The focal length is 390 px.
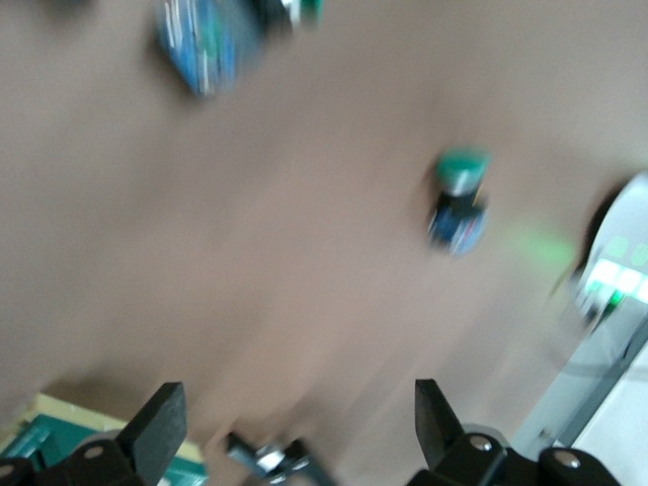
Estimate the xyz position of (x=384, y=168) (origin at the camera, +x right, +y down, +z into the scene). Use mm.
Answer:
(42, -56, 287)

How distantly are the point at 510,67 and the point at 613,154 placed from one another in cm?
24.4

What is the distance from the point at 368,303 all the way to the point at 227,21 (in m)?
0.233

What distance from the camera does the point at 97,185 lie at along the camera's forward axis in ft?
0.636

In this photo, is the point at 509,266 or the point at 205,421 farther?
the point at 509,266

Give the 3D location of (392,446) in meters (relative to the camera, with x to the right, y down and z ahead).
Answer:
(0.075, 0.230, 0.445)

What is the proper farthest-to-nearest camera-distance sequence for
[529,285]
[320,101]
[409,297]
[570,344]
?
[570,344]
[529,285]
[409,297]
[320,101]

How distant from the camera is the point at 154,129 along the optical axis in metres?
0.197

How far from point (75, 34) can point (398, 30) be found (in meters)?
0.182

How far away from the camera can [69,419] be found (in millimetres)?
220

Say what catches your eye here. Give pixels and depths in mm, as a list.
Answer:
- switch [35, 440]: 202 mm

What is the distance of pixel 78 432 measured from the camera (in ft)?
0.712

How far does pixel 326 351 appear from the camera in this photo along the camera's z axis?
32.8 centimetres

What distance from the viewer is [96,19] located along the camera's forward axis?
168 millimetres

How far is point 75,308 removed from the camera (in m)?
0.210

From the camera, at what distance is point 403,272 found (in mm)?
342

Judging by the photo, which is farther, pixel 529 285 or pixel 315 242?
pixel 529 285

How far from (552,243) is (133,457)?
48.6 cm
